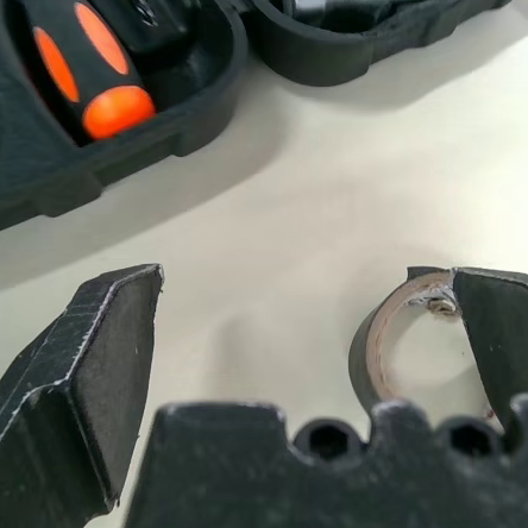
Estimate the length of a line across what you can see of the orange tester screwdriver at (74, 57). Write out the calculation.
True size ≈ 2.3 cm
Endpoints: (49, 71), (114, 36)
Apparent size = sqrt((114 - 49)^2 + (71 - 36)^2) = 74 px
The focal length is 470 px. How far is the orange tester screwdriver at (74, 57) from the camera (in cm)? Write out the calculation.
Distance from the camera = focal length * true size / apparent size = 470 * 2.3 / 74 = 14.6 cm
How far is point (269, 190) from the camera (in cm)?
15.8
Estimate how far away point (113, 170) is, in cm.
13.6
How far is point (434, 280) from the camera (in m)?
0.139
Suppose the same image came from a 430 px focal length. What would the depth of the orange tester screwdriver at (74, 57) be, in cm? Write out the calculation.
Distance from the camera = focal length * true size / apparent size = 430 * 2.3 / 74 = 13.4 cm
